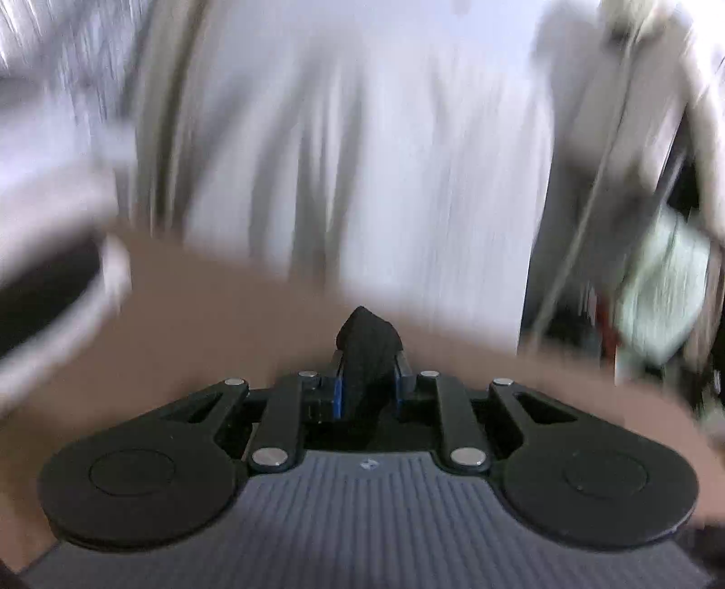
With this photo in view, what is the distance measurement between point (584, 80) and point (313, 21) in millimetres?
879

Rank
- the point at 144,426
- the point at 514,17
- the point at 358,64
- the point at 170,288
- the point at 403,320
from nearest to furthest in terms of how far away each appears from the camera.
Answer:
1. the point at 144,426
2. the point at 170,288
3. the point at 403,320
4. the point at 358,64
5. the point at 514,17

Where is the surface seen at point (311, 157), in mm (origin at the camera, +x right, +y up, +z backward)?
(-120, 259, -664)

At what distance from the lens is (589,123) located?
2.500 feet

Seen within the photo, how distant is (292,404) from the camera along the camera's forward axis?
83 millimetres

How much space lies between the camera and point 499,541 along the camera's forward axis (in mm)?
37

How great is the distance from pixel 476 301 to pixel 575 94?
0.790m

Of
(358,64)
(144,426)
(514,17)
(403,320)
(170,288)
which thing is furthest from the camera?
(514,17)

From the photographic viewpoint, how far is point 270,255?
2.474ft

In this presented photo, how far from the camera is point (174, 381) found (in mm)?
262

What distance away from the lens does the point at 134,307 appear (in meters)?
0.330

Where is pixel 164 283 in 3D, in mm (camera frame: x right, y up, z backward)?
(-279, -3, -396)

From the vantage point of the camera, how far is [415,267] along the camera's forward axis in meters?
0.705

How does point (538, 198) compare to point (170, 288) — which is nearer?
point (170, 288)

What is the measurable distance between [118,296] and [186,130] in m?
0.812

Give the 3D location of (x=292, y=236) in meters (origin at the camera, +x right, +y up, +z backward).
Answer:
(-0.170, 0.100, -0.731)

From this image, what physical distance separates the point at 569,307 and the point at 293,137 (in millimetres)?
890

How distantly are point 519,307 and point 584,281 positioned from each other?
0.264 m

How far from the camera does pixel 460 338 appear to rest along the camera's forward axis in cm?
50.3

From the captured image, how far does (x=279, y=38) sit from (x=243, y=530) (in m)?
1.072

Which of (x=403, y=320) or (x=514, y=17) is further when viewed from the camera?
(x=514, y=17)

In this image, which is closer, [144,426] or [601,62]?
[144,426]

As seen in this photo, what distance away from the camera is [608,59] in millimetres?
736
